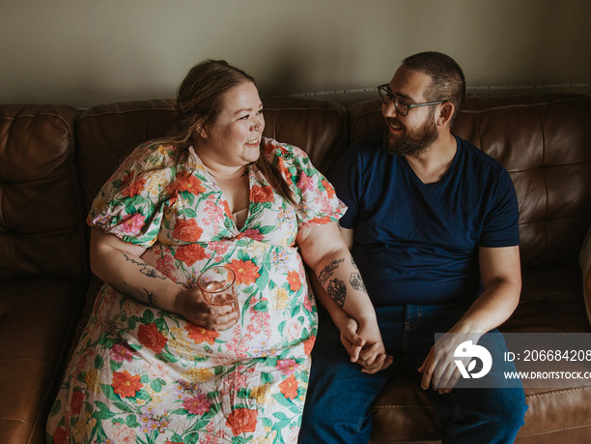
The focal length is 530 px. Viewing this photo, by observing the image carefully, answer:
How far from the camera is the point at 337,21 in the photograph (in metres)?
2.18

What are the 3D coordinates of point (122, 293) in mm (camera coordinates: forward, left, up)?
(1537, 505, -208)

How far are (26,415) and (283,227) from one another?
2.99 ft

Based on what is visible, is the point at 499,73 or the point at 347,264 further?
the point at 499,73

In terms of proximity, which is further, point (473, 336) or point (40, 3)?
point (40, 3)

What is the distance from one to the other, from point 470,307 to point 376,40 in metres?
1.17

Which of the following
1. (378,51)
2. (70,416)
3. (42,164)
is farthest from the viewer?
(378,51)

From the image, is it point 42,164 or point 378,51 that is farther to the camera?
point 378,51

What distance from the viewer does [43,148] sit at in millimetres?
1889

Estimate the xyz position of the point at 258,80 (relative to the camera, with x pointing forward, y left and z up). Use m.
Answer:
(2.27, 0.16, 0.60)

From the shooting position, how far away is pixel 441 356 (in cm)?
154

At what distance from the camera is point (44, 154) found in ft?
6.20

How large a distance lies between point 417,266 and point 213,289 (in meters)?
0.71

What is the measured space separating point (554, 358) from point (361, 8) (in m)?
1.47

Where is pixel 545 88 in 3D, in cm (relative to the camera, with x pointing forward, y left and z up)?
(235, -109, 58)

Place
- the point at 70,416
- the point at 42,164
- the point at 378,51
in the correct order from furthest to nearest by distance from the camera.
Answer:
the point at 378,51, the point at 42,164, the point at 70,416

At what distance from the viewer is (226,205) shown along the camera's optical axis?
162 cm

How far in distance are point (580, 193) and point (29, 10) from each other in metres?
2.23

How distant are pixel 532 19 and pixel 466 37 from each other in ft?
0.88

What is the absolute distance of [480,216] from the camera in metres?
1.72

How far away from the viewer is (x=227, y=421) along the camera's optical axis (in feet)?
4.60

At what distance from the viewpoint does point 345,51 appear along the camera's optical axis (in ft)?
7.34

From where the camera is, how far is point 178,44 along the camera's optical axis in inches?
85.8
